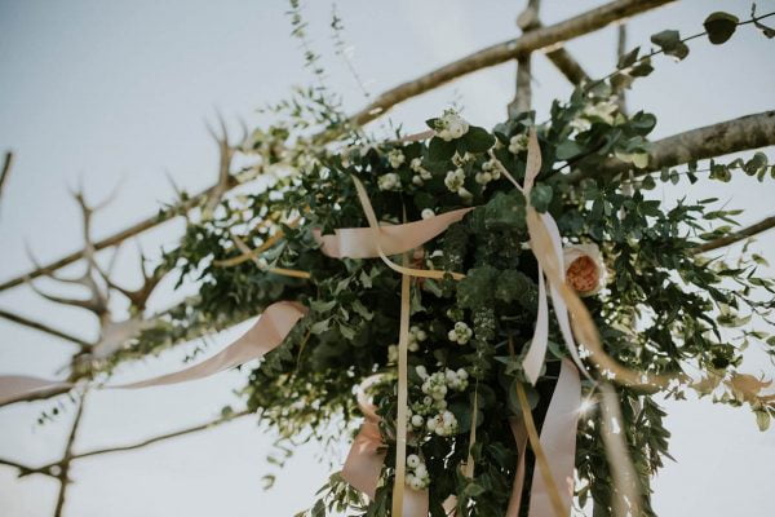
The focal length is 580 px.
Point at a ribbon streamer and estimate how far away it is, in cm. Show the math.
Position in the image: (238, 348)
Opposite edges: (111, 387), (305, 312)
Apparent span = sqrt((305 - 111)^2 + (387 - 312)^2) = 208 px
Physical span: about 32.5 cm
Depth = focal length * physical span / apparent span = 580 * 32.5 / 208 = 90.6 cm
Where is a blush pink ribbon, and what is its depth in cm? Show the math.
Position in the image: (386, 237)
Opposite edges: (320, 250), (473, 208)
Apparent span = sqrt((473 - 320)^2 + (250 - 208)^2) = 159 px
Physical span: about 22.9 cm
Depth = focal length * physical span / apparent span = 580 * 22.9 / 159 = 83.5 cm
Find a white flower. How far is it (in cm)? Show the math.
Position in the image: (584, 268)
Opposite edges: (576, 244), (593, 294)
Apparent span = sqrt((593 - 576)^2 + (294 - 244)^2) = 53 px
Physical span: about 7.1 cm
Depth = focal length * physical span / apparent span = 580 * 7.1 / 53 = 77.7 cm
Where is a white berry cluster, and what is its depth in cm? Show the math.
Position in the image: (437, 401)
Opposite edges: (428, 431), (448, 369)
Apparent span = sqrt((448 - 428)^2 + (431 - 369)^2) = 65 px
Physical span: about 8.2 cm
Depth = focal length * physical span / apparent span = 580 * 8.2 / 65 = 73.2 cm
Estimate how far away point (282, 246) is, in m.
0.982
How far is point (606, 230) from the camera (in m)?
0.824
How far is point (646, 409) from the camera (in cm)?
71.8
